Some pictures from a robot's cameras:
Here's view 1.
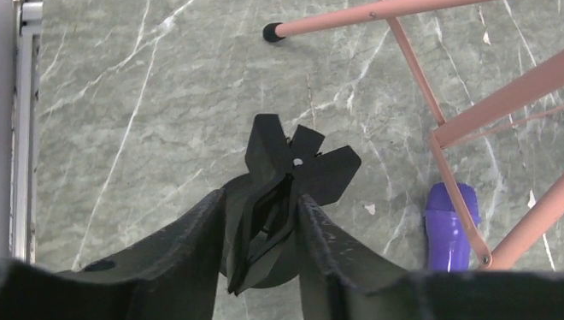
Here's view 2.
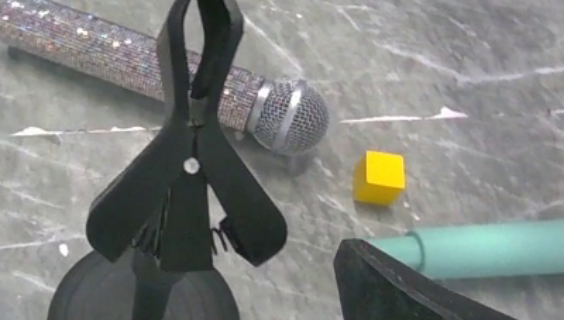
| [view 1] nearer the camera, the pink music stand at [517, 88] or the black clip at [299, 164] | black clip |
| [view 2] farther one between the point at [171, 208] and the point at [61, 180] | point at [61, 180] |
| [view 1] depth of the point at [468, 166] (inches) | 16 |
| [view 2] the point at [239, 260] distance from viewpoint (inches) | 15 |
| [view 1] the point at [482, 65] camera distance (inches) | 17 |
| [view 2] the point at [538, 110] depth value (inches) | 20 |
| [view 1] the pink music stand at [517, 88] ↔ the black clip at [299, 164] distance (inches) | 7 |
